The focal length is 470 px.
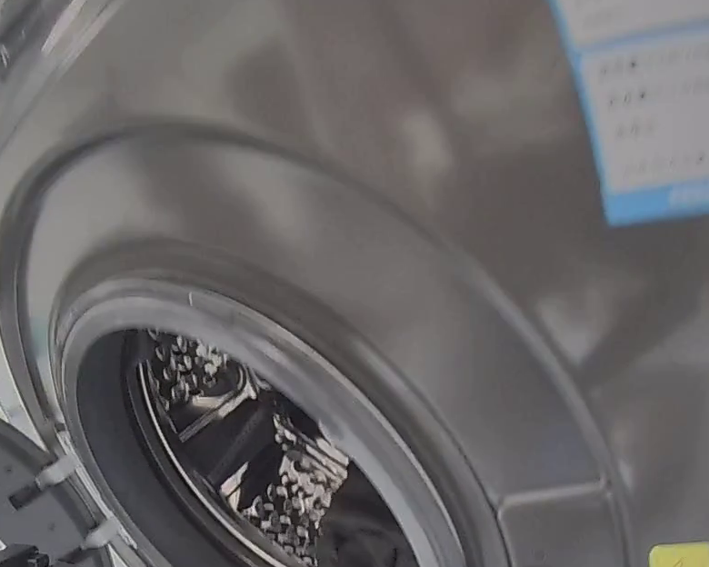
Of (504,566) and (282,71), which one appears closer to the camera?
(282,71)

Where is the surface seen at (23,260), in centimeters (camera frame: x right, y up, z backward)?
(-19.8, 2.5, -25.0)

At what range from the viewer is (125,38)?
0.479ft

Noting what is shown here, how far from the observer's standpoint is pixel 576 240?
0.111 meters

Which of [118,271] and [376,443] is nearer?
[376,443]

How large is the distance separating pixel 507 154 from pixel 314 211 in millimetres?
59

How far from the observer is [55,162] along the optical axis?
0.192 metres

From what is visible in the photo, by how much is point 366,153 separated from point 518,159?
0.038m

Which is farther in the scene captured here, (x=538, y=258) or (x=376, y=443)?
(x=376, y=443)

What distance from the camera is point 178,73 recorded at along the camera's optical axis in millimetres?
144

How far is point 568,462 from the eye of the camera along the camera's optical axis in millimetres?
132

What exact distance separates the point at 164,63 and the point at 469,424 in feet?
0.498

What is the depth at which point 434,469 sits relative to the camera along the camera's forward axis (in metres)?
0.164

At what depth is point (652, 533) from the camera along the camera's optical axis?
4.72 inches

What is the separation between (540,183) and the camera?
0.111 metres

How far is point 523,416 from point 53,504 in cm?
38.5

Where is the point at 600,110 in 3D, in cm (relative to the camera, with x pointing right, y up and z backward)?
(5.2, 3.9, -9.9)

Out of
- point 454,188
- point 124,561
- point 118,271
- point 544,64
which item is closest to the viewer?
point 544,64

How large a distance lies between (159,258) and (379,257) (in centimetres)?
10.4

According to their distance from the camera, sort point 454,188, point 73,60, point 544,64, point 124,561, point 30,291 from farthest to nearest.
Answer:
1. point 124,561
2. point 30,291
3. point 73,60
4. point 454,188
5. point 544,64

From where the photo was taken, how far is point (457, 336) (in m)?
0.140

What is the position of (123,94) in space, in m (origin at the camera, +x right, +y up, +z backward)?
(-0.078, 0.071, -0.157)

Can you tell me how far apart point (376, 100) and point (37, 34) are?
5.60 inches
